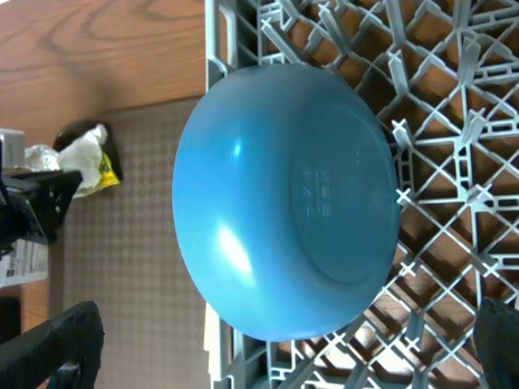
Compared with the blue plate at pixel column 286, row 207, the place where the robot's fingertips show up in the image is lower.
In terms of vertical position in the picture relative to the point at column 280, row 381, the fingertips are further up.
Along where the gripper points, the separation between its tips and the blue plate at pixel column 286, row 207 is 10 cm.
